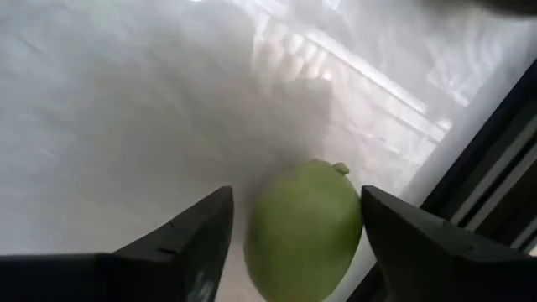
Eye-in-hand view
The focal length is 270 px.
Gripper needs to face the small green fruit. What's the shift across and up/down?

right 0.1 centimeters, down 0.3 centimeters

